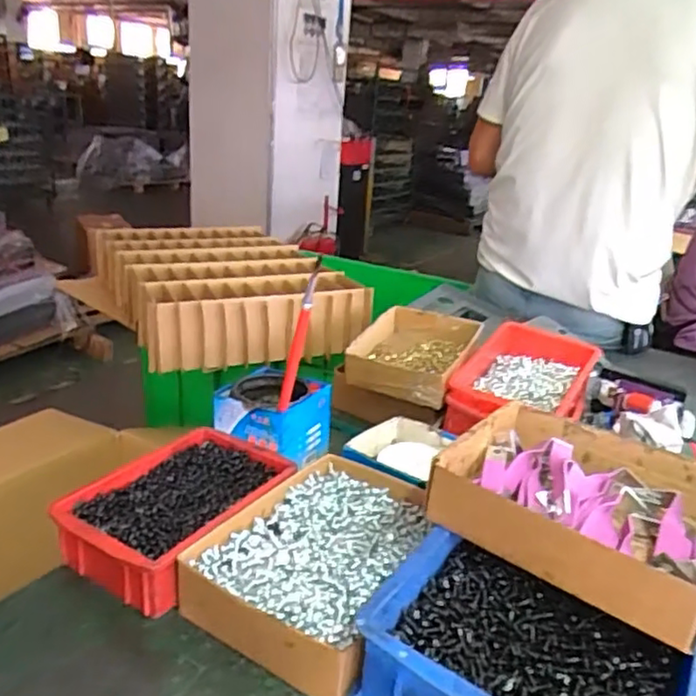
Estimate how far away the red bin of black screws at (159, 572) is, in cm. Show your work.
Opposite edges: (228, 435), (96, 583)
Physical size ≈ 18.4 cm
Size in the image = sqrt((228 - 96)^2 + (583 - 435)^2) = 198 px
Focal length ≈ 650 px
Depth = focal length * physical size / size in the image = 650 * 18.4 / 198 = 60.4 cm
